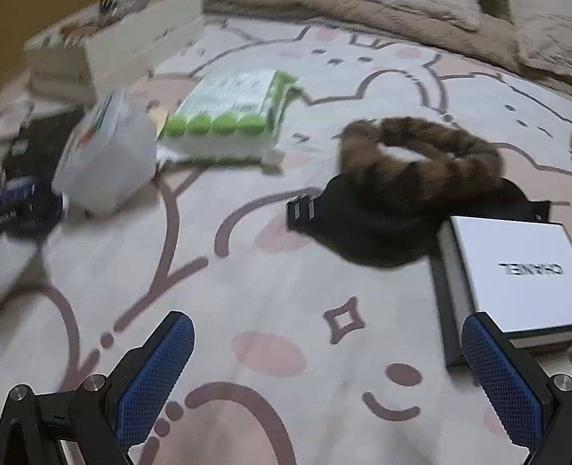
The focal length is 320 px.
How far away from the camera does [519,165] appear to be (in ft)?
0.98

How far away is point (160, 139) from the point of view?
0.30 meters

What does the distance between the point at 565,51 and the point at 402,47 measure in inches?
15.59

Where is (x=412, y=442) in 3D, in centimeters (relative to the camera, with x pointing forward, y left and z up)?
(14.8, -7.0, -12.5)

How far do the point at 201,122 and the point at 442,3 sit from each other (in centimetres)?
61.5

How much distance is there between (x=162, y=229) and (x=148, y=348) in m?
0.20

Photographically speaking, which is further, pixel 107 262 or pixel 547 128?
pixel 547 128

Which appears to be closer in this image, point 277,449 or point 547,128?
point 277,449

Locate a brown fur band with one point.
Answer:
(421, 159)

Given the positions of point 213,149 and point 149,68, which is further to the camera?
point 149,68

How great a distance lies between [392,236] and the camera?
0.22 metres

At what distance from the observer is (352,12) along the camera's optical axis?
22.62 inches

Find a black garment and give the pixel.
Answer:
(368,224)

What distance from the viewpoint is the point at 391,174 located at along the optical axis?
216mm

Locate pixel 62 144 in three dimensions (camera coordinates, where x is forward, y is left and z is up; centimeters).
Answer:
(31.1, 27.9, 10.2)

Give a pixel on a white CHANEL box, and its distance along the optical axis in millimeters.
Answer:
(522, 280), 158 millimeters

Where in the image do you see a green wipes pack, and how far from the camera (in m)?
(232, 110), 0.291 m

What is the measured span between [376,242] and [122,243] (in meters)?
0.22

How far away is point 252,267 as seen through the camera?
237 millimetres

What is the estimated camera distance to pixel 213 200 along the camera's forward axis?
0.29 metres

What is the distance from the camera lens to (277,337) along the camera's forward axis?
20.0 centimetres
